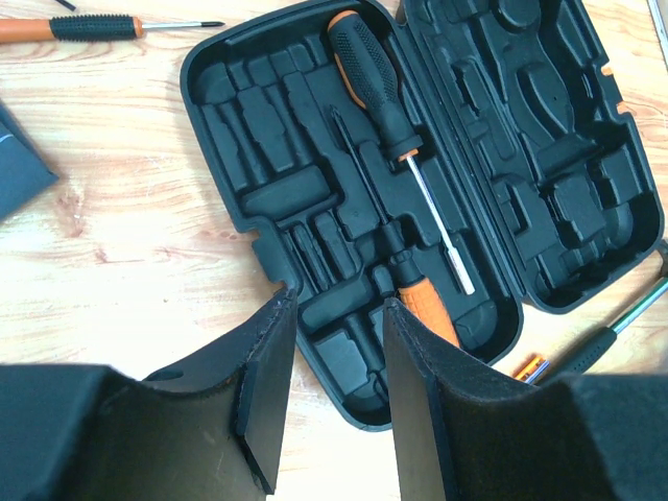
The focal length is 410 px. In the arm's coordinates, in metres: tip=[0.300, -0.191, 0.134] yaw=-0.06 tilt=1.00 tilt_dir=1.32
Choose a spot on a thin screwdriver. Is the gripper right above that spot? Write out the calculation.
Thin screwdriver: pixel (362, 62)
Going straight down, the gripper lands at: (288, 300)
Offset right in the picture ≈ 0.033 m
Offset up in the picture ≈ 0.146 m
Picture right, in the arm's axes = (cos(yaw), sin(yaw)) = (cos(-0.06), sin(-0.06)) = (0.998, -0.060)
Picture up, in the arm's axes = (-sin(yaw), cos(yaw)) = (0.060, 0.998)
Move = offset right × picture right + offset up × picture up = 0.033 × (0.998, -0.060) + 0.146 × (0.060, 0.998) = (0.042, 0.144) m
Goal = tip + move = (0.300, -0.191) + (0.042, 0.144) = (0.342, -0.047) m
Distance to move = √(0.042² + 0.144²) = 0.150 m
Lined up (within 0.02 m)? 0.150 ≥ 0.02, so no
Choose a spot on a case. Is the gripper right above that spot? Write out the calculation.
Case: pixel (534, 166)
Going straight down, the gripper lands at: (288, 300)
Offset right in the picture ≈ 0.179 m
Offset up in the picture ≈ 0.104 m
Picture right, in the arm's axes = (cos(yaw), sin(yaw)) = (cos(-0.06), sin(-0.06)) = (0.998, -0.060)
Picture up, in the arm's axes = (-sin(yaw), cos(yaw)) = (0.060, 0.998)
Move = offset right × picture right + offset up × picture up = 0.179 × (0.998, -0.060) + 0.104 × (0.060, 0.998) = (0.185, 0.093) m
Goal = tip + move = (0.300, -0.191) + (0.185, 0.093) = (0.485, -0.098) m
Distance to move = √(0.185² + 0.093²) = 0.207 m
Lined up (within 0.02 m)? 0.207 ≥ 0.02, so no
